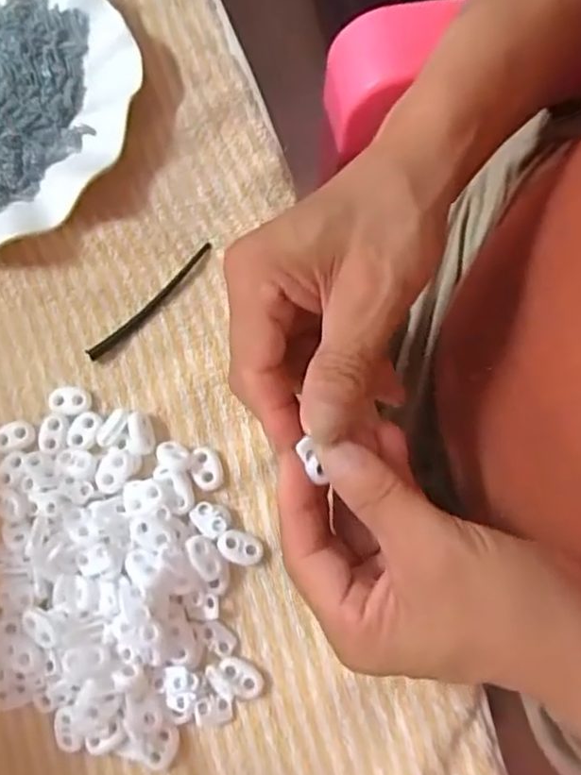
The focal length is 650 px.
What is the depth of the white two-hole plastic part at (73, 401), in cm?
34.0
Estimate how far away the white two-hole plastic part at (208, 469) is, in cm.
32.3
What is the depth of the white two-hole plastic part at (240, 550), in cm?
31.3
